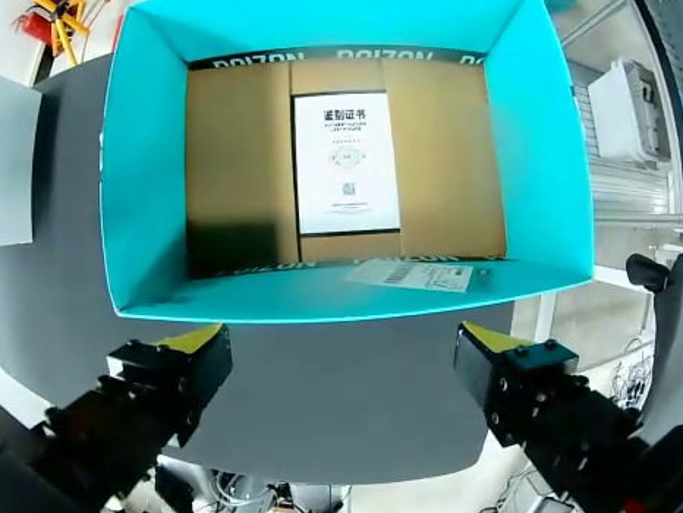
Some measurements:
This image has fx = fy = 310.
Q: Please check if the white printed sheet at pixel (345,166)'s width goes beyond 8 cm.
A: yes
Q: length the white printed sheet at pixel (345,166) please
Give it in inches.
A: 6.6
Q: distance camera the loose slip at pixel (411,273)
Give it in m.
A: 0.268
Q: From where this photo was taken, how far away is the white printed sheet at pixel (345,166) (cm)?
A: 34.8
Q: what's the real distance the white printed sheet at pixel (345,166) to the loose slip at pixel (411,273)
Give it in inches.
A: 5.8
